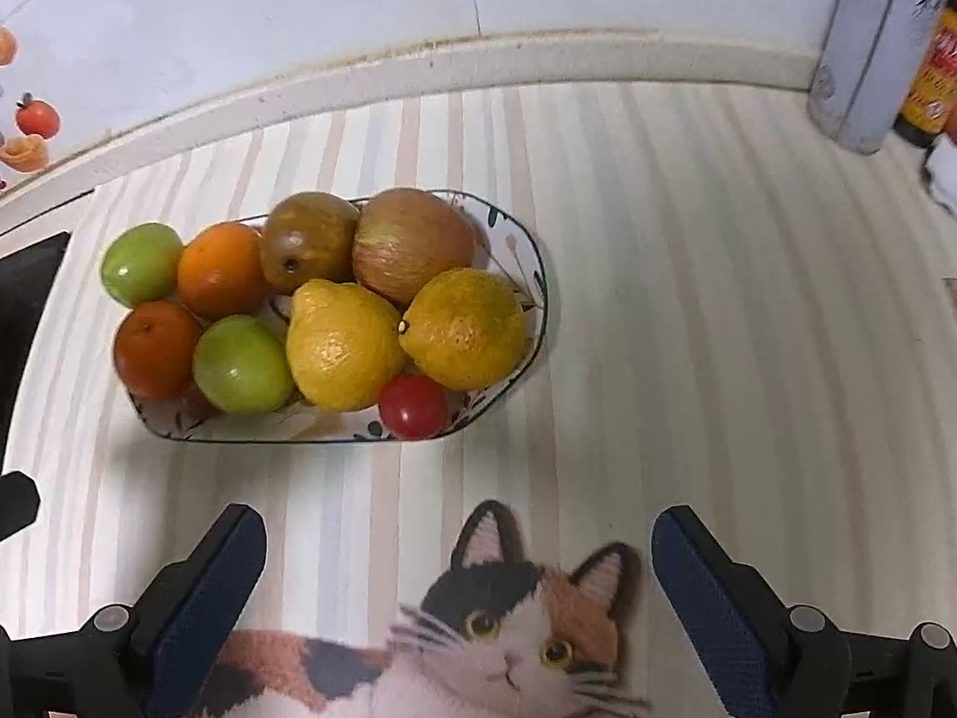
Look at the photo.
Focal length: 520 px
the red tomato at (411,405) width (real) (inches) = 1.3
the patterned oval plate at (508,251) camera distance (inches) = 11.4
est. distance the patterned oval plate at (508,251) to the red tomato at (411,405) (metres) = 0.112
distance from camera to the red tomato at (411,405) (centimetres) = 23.4
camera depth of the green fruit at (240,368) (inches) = 9.8
